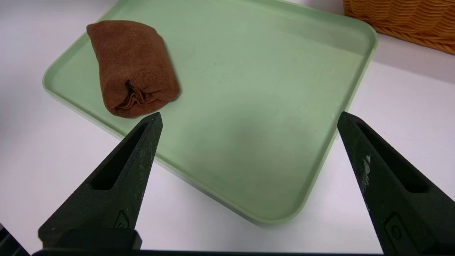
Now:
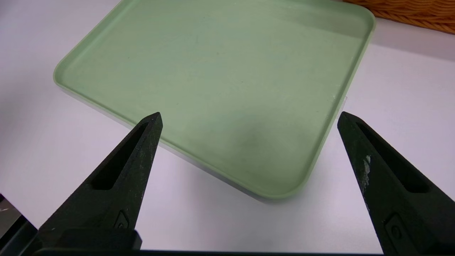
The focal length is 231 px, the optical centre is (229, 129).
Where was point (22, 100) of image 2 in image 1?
[8, 105]
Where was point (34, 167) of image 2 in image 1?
[18, 178]
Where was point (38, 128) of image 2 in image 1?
[24, 136]
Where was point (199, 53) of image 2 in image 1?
[196, 63]
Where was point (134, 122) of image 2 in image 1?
[125, 134]
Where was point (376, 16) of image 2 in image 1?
[378, 32]
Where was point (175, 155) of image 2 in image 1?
[167, 171]
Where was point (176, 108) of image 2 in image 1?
[170, 121]
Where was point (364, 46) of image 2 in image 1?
[365, 64]
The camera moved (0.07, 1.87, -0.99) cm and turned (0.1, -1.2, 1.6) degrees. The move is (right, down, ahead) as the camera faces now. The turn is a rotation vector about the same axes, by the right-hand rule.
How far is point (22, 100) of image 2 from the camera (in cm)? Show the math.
In image 1: (8, 105)
Lens distortion: small
With the camera's turn undone = (8, 105) rotated by (-0.1, 1.2, -1.6) degrees = (17, 112)
Shift in y = 112 - 100 = 12 px
Pixels from centre = 112 - 129 = -17 px
Depth = (focal length * move down - pixels from centre * move ahead) / shift = (231 * 1.87 - (-17) * (-0.99)) / 12 = (431.97 - 16.83) / 12 = 415.14 / 12 = 34.6 cm
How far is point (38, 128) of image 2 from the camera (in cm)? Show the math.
In image 1: (24, 136)
Lens distortion: small
With the camera's turn undone = (24, 136) rotated by (-0.1, 1.2, -1.6) degrees = (33, 142)
Shift in y = 142 - 128 = 14 px
Pixels from centre = 142 - 129 = 13 px
Depth = (focal length * move down - pixels from centre * move ahead) / shift = (231 * 1.87 - 13 * (-0.99)) / 14 = (431.97 - (-12.87)) / 14 = 444.84 / 14 = 31.8 cm
